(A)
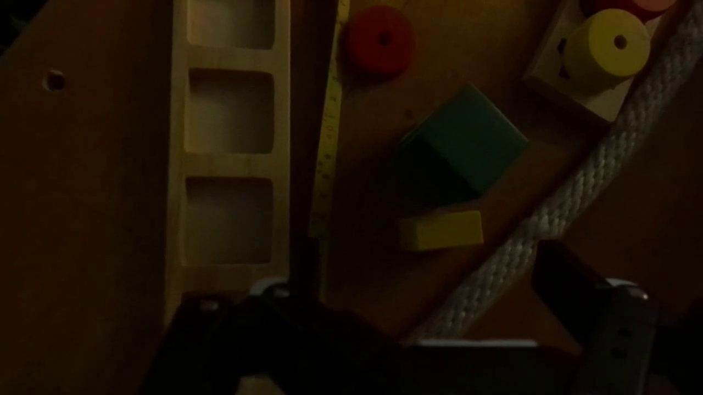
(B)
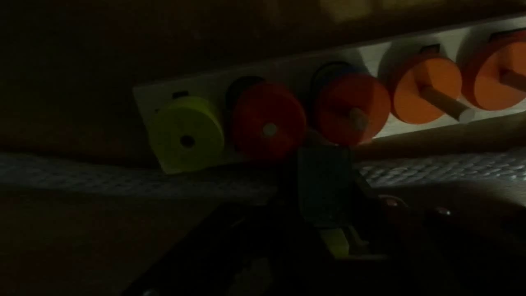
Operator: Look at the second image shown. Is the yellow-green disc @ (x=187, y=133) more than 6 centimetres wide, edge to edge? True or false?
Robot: false
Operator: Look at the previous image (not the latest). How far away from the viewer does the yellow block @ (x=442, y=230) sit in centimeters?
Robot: Around 18.3 centimetres.
